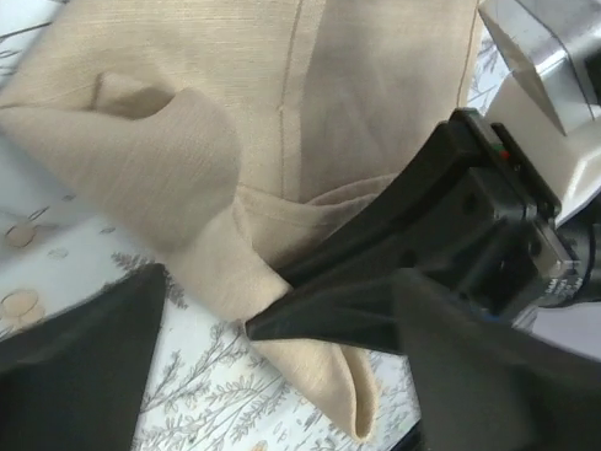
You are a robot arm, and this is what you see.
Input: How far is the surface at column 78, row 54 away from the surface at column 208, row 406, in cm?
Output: 18.1 centimetres.
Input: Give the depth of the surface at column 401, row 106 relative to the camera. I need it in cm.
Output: 27.6 centimetres.
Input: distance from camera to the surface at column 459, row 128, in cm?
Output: 19.3 centimetres.
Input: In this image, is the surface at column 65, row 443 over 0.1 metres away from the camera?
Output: No.
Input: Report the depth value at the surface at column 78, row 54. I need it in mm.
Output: 138 millimetres.
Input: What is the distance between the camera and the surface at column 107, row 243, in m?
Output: 0.173 metres.
